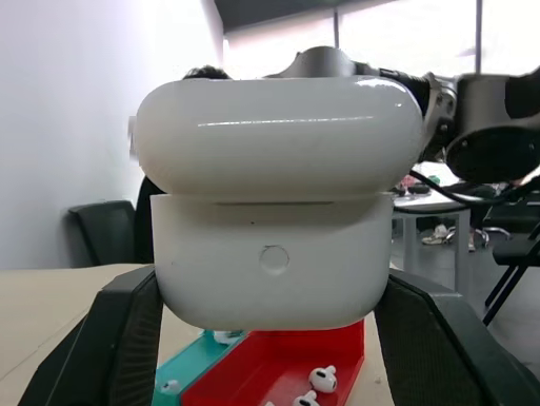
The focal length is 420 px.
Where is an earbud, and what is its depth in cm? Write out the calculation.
Location: (322, 380)
Edge pixels: (308, 379), (336, 379)
Span in the image = 336 - 308 = 28 px
True span ≈ 2.1 cm
Distance from the camera = focal length · true span / span in the image = 420 · 2.1 / 28 = 31.5 cm
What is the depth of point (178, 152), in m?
0.073
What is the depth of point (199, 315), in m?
0.091
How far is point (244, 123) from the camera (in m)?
0.071
